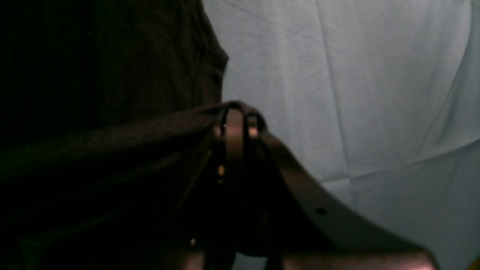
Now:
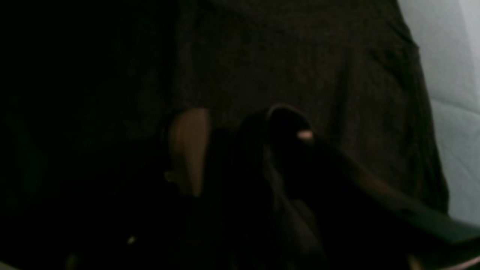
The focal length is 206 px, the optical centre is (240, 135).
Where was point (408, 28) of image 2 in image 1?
out of view
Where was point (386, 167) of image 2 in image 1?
[150, 17]
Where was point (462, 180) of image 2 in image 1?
[236, 19]
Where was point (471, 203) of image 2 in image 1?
[249, 36]
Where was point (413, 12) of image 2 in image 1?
out of view
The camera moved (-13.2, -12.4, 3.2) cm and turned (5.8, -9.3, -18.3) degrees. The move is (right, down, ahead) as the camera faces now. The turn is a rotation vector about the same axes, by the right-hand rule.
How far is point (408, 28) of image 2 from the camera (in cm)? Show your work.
Match in image 1: out of view, so can't triangulate
Estimated depth ≈ 19.2 cm
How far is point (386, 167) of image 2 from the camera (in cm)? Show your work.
Match in image 1: (150, 17)
Lens distortion: small
Without the rotation = (150, 17) rotated by (-5.8, 9.3, 18.3) degrees = (224, 32)
Parallax in x = 224 − 386 = -162 px
Pixels from centre = 224 − 240 = -16 px
Depth = (focal length × move right − pixels from centre × move ahead) ÷ parallax = (206 × (-13.2) − (-16) × 3.2) ÷ (-162) = (-2719.2 − (-51.2)) ÷ (-162) = -2668 ÷ (-162) = 16.5 cm
